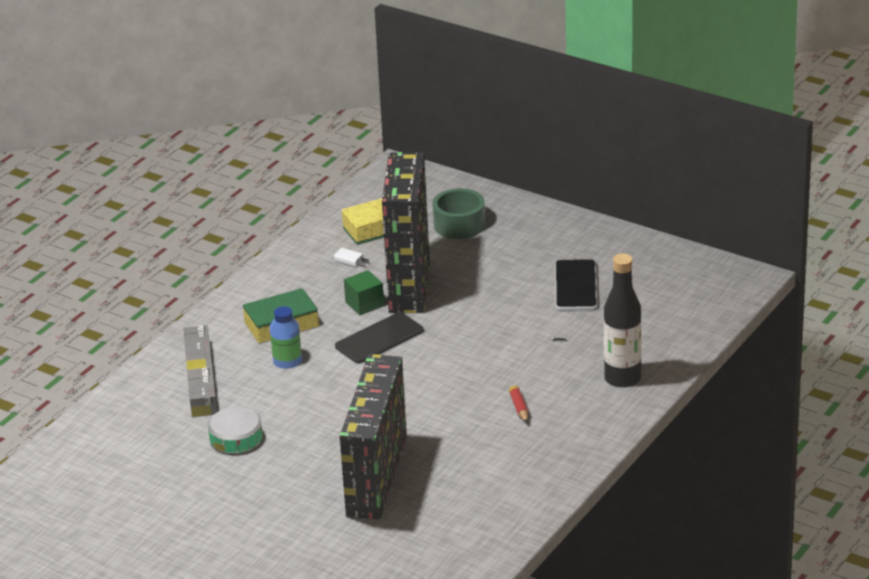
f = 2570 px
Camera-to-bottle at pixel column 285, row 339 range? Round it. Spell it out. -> Four hundred twenty-one centimetres.
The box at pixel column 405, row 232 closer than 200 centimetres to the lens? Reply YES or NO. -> NO.
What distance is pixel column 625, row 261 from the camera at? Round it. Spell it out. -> Four hundred five centimetres.
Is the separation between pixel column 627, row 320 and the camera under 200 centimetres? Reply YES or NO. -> NO.
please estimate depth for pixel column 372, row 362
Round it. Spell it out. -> Three hundred ninety-eight centimetres.
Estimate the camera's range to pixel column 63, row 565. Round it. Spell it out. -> Three hundred eighty-five centimetres.
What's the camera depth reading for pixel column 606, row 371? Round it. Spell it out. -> Four hundred sixteen centimetres.
